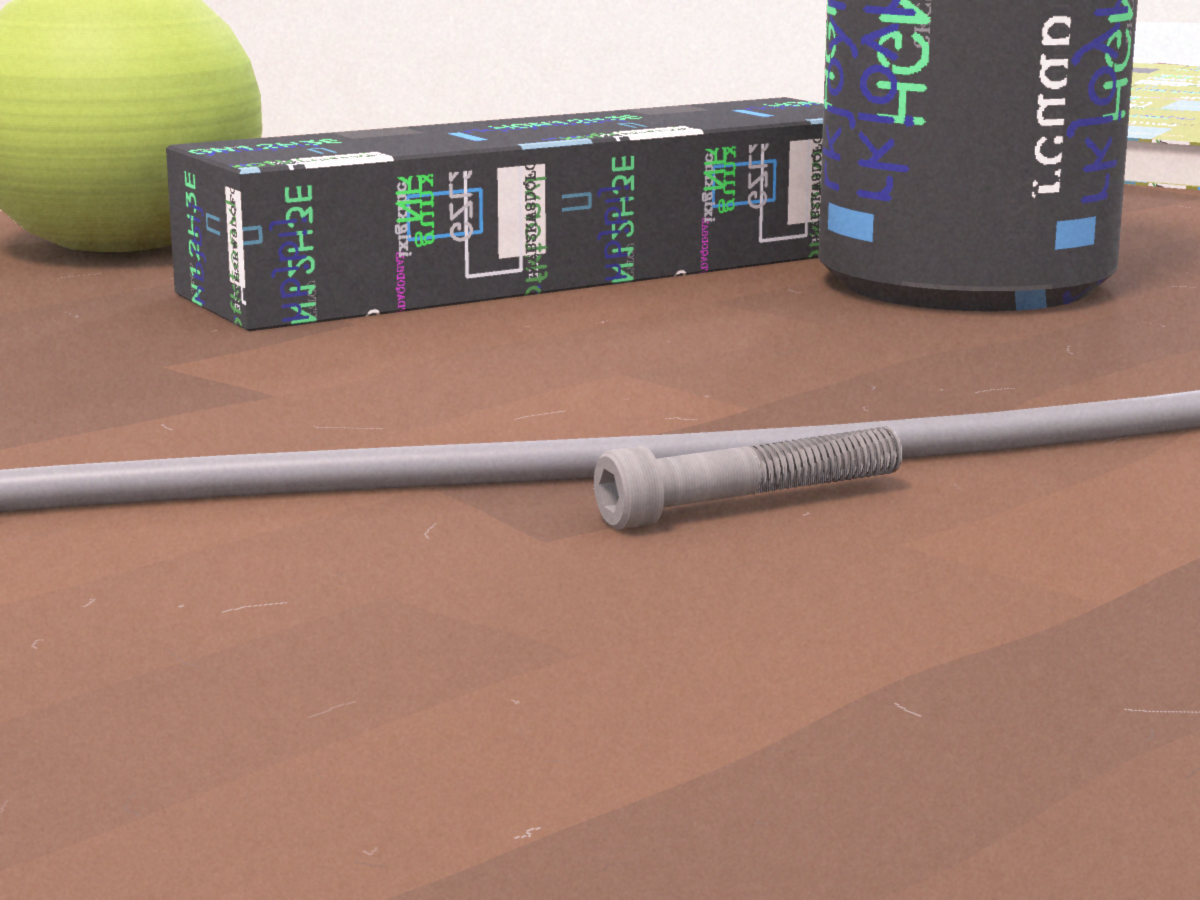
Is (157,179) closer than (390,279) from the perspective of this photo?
No

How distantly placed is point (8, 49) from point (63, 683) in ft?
0.91

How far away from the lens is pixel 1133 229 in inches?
22.03

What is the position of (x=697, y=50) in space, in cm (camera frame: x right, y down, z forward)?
(13.9, -57.1, 289.1)

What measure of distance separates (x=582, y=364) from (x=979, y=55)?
11.3cm

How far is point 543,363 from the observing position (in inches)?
16.35

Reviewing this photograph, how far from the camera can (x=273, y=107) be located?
3.06 metres

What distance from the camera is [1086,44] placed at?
443 mm

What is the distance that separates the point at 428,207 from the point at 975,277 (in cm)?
12.4

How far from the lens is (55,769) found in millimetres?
233

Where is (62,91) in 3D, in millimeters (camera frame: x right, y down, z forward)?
(-129, -86, 484)

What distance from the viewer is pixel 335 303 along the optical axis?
0.45 metres

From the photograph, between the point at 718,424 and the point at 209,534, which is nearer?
the point at 209,534

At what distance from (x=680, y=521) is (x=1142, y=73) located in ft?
1.80

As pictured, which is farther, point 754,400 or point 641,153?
point 641,153

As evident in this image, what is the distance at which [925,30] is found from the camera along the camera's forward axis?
0.44 m

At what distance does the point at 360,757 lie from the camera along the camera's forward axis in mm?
237

